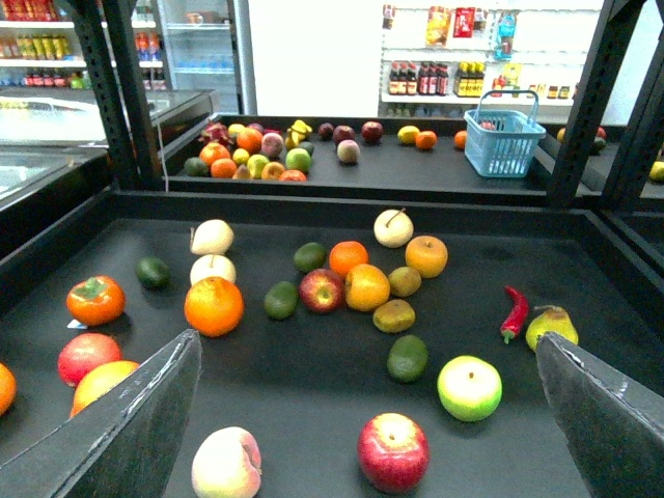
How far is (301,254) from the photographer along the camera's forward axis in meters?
0.861

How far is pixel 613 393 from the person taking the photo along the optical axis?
0.076 metres

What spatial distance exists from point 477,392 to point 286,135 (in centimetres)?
162.4

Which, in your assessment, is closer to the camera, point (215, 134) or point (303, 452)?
point (303, 452)

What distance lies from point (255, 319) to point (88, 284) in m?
0.291

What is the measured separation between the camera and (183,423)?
9.3 centimetres

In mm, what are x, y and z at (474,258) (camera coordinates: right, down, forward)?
(315, 10, 917)

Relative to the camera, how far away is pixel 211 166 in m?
1.375

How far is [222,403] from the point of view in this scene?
0.581m

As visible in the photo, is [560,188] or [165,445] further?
[560,188]

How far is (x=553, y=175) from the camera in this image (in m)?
1.007

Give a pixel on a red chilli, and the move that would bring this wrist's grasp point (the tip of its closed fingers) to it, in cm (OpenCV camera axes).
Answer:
(516, 309), offset (31.6, 7.5, 62.7)

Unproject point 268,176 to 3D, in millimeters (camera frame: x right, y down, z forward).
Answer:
(-204, -245, 1306)

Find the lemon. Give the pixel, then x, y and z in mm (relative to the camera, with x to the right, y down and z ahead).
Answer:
(408, 135), at (331, -522, 1808)

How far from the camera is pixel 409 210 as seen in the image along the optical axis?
101.7cm

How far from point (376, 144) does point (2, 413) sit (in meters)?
1.552

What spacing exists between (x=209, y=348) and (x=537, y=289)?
635 mm

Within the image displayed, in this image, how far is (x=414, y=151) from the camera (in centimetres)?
170.3

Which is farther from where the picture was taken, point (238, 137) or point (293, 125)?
point (293, 125)
